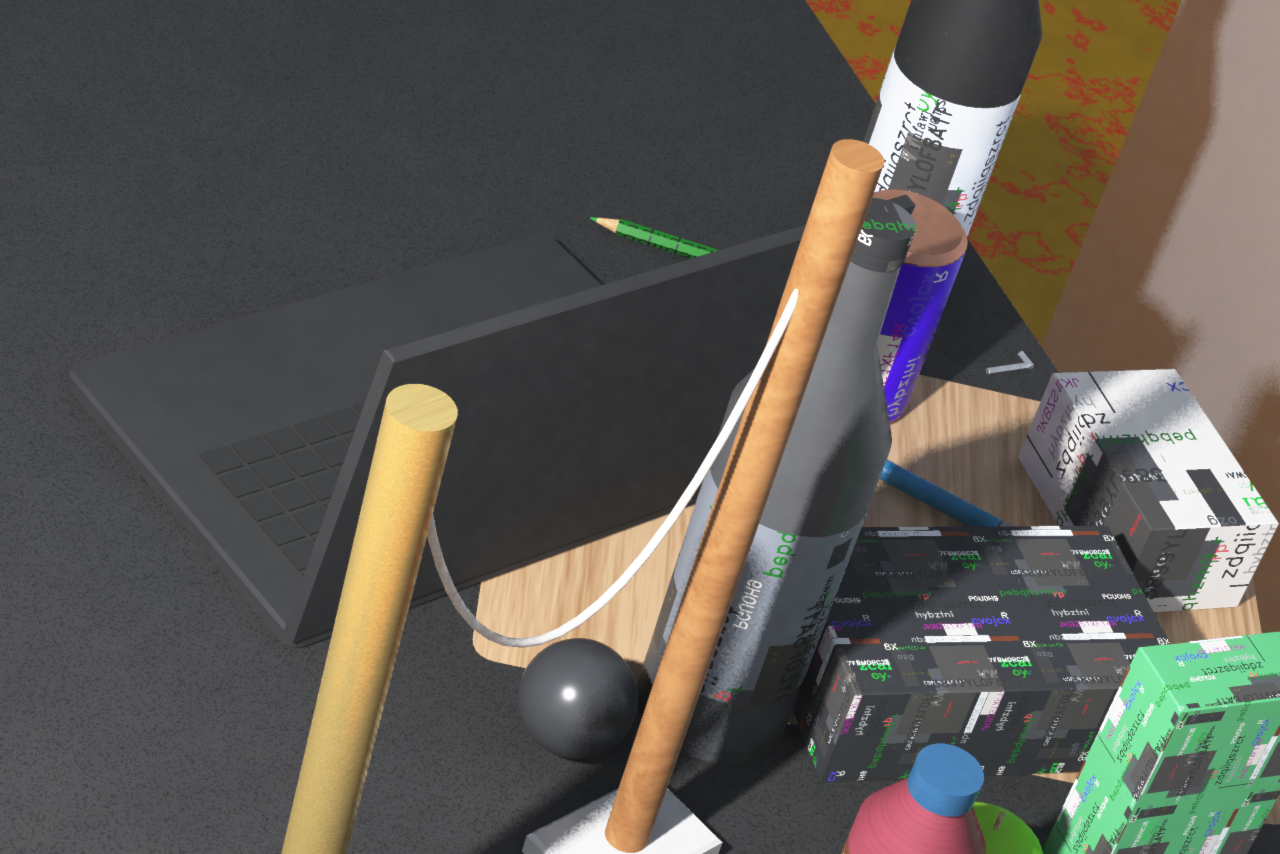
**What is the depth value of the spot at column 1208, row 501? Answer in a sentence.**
From the viewpoint of this photo, the spot at column 1208, row 501 is 155 cm away.

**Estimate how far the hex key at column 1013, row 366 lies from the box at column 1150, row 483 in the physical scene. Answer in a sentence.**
The actual distance between the box at column 1150, row 483 and the hex key at column 1013, row 366 is close to 18 cm.

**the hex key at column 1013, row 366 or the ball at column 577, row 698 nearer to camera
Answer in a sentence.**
In the comparison between the hex key at column 1013, row 366 and the ball at column 577, row 698, the closer to the camera is the ball.

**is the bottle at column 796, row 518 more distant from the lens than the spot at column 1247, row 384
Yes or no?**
no

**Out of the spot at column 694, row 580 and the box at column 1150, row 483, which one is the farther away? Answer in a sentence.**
When the spot at column 694, row 580 and the box at column 1150, row 483 are compared by camera distance, the farther is the box at column 1150, row 483.

